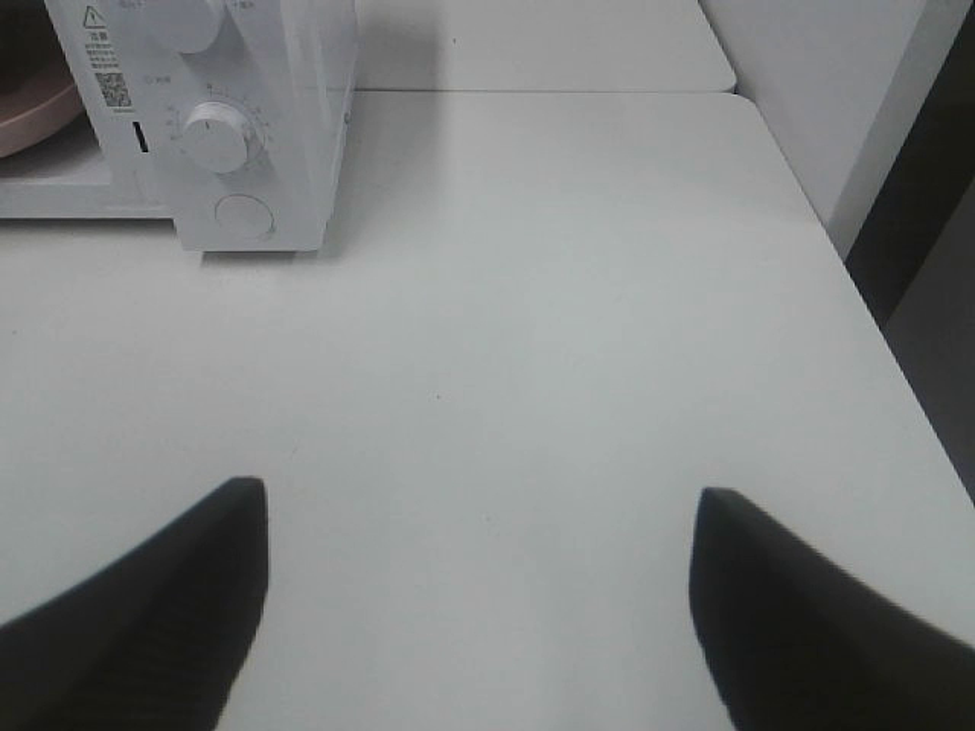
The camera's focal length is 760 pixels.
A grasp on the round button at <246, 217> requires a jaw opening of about 3.5 cm.
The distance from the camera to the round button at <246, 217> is 48.7 cm.
